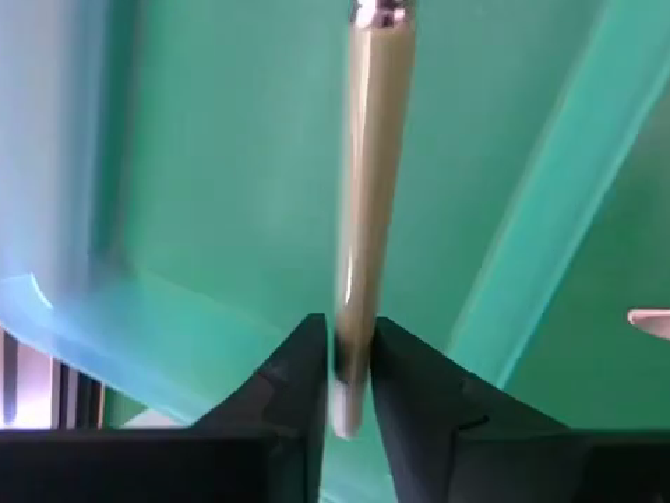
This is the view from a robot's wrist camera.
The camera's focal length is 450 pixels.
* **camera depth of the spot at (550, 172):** 15.5 centimetres
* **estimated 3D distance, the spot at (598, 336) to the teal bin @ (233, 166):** 15.4 centimetres
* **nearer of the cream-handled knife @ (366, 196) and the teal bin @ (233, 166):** the cream-handled knife
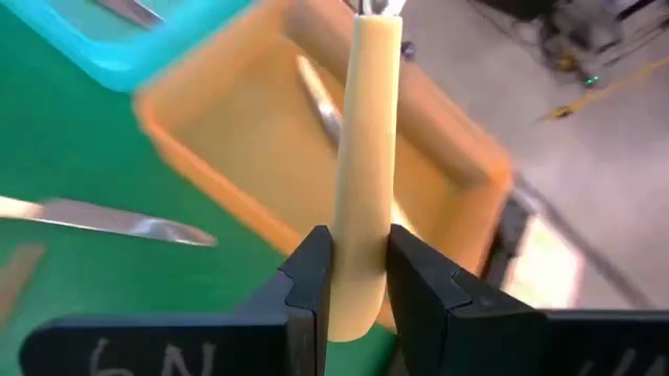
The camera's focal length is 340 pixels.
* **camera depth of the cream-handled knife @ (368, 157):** 9.3 centimetres
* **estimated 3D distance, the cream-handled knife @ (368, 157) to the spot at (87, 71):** 25.1 centimetres
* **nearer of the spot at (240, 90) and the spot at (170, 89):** the spot at (170, 89)
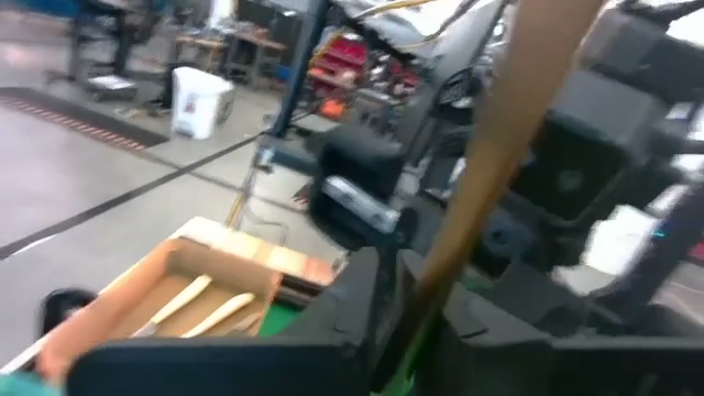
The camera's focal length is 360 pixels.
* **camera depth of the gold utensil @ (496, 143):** 5.4 centimetres
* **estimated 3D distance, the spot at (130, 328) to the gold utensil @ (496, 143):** 54.0 centimetres
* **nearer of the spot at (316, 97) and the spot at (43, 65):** the spot at (43, 65)
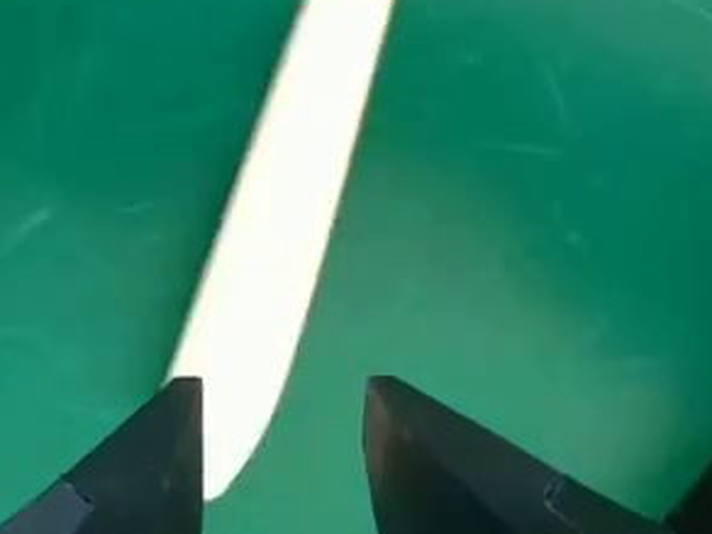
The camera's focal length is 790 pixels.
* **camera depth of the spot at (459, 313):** 15.2 centimetres
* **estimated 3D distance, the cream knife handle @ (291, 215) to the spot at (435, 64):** 3.3 centimetres
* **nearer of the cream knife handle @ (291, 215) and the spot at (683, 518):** the cream knife handle @ (291, 215)
